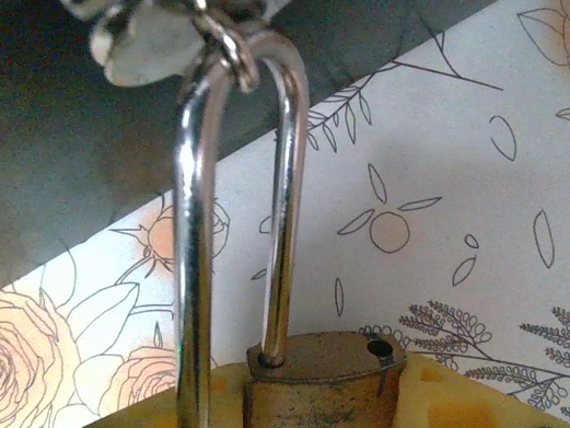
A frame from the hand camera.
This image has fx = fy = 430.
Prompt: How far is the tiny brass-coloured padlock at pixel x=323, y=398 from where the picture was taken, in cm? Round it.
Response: The tiny brass-coloured padlock at pixel x=323, y=398 sits about 8 centimeters away.

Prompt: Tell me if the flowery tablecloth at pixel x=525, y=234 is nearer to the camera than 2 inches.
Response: No.

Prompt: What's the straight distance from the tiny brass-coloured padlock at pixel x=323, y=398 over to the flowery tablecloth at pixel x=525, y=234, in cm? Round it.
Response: 6 centimeters

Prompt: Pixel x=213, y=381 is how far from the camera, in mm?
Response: 81 millimeters, roughly.

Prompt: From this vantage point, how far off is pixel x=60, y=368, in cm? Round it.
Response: It's about 10 centimeters away.

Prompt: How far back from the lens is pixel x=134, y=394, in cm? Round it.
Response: I'd estimate 10 centimeters.

